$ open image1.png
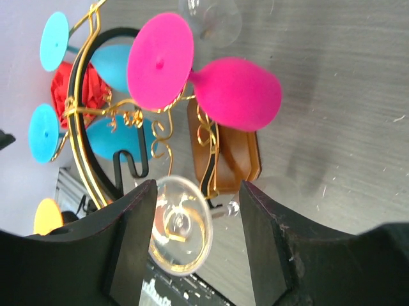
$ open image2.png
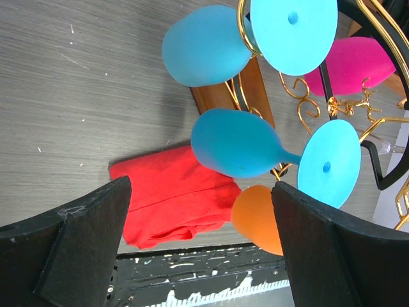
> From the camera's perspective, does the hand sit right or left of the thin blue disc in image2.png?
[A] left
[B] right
[A]
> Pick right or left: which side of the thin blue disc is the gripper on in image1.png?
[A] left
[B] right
[B]
